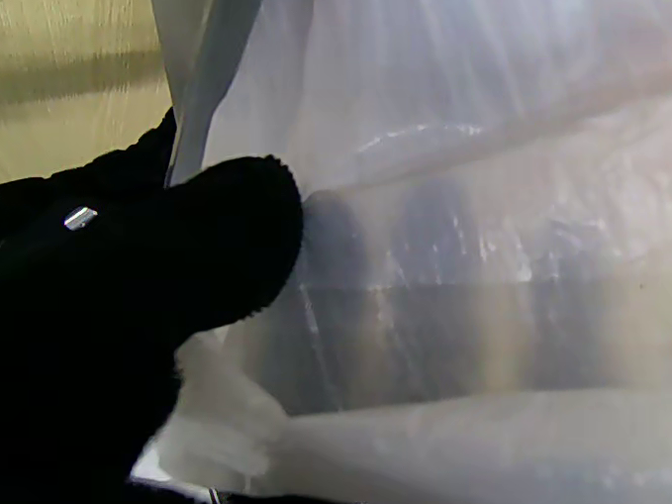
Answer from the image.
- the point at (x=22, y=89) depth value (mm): 522
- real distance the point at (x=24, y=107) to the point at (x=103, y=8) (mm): 164
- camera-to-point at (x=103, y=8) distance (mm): 449
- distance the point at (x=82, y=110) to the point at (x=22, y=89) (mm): 71
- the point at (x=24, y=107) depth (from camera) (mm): 551
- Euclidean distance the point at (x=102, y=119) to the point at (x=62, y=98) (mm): 66
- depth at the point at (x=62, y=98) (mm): 554
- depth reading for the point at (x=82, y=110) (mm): 588
